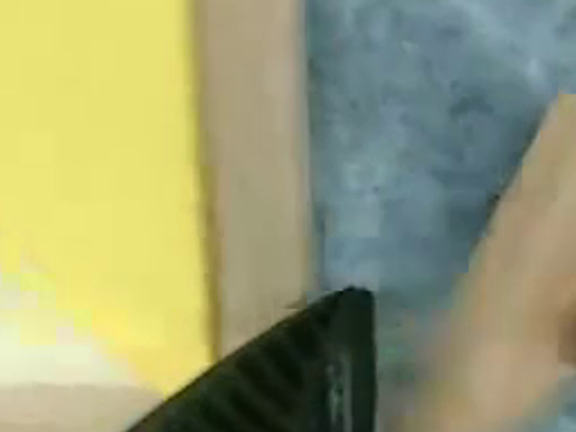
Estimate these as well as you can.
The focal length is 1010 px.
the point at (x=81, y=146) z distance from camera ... 4.5 in
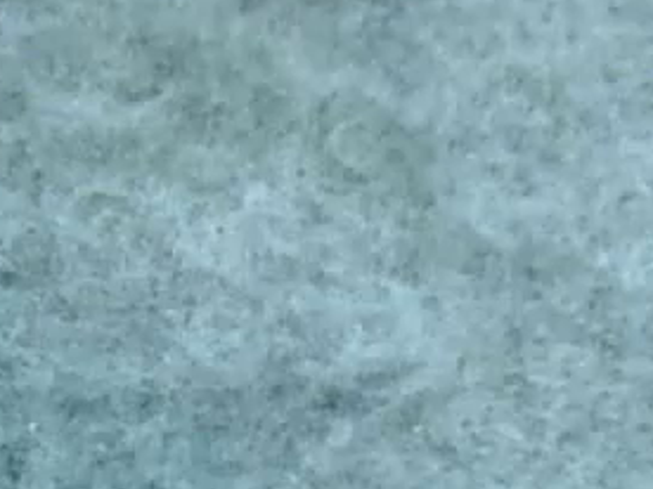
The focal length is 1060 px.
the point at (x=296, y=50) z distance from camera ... 6.0 in
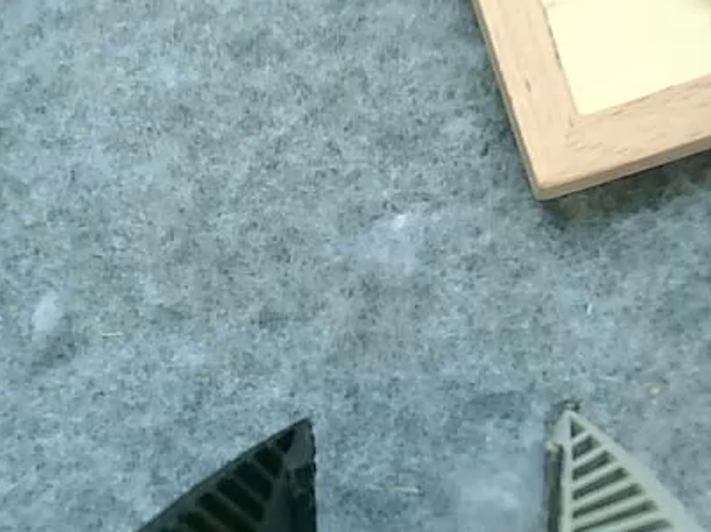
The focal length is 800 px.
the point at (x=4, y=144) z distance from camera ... 6.0 in
